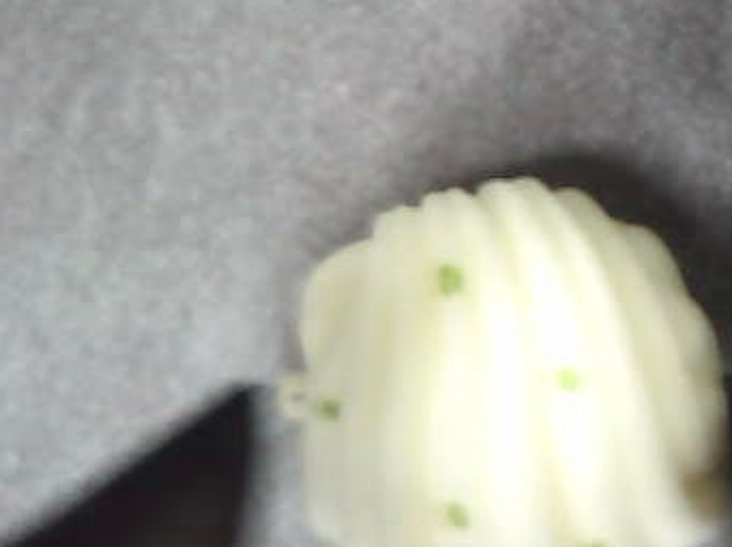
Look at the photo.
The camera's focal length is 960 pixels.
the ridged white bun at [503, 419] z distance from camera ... 10 cm.
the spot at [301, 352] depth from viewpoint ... 14 cm.
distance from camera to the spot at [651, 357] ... 10 cm.
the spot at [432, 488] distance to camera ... 10 cm.
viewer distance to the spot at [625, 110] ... 12 cm.
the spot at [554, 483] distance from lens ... 10 cm.
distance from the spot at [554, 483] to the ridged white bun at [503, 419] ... 1 cm.
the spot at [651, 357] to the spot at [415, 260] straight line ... 3 cm.
